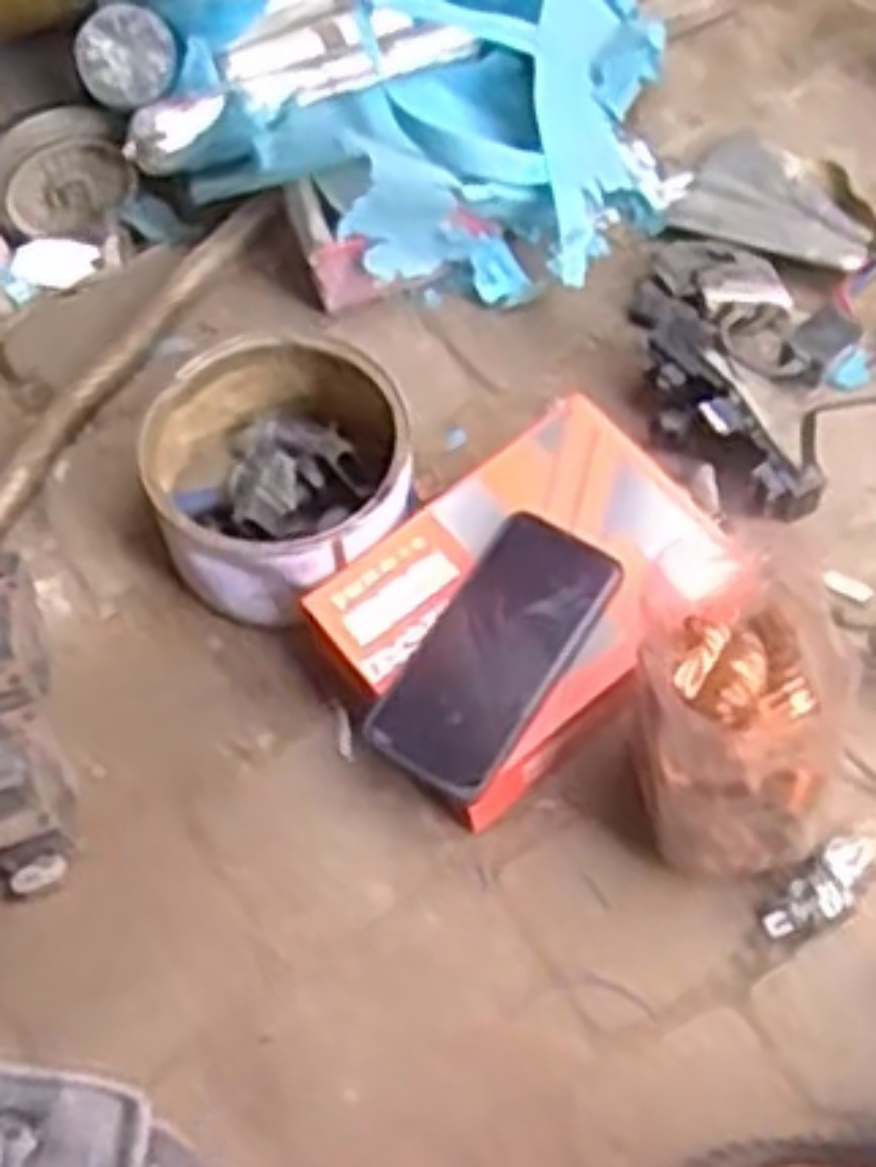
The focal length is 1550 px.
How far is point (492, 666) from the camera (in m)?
0.84
